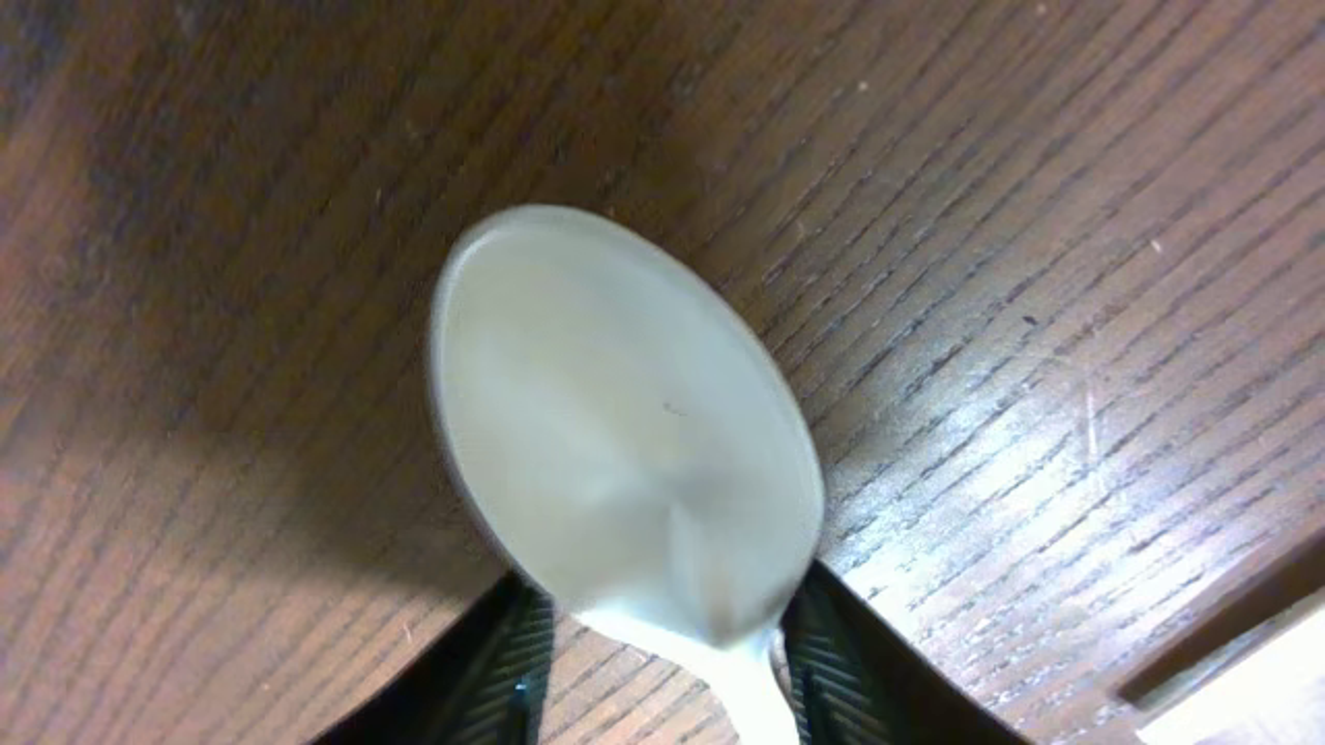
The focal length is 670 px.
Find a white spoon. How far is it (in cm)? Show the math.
Location: (632, 458)
Endpoints: (439, 283), (797, 581)
Size in the image = √((797 − 439)² + (581 − 283)²) = 466 px
Real size ≈ 5.5 cm
Depth = focal length × real size / size in the image = 670 × 5.5 / 466 = 7.9 cm
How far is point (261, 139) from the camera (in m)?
0.07
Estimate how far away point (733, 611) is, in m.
0.09
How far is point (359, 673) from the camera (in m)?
0.10
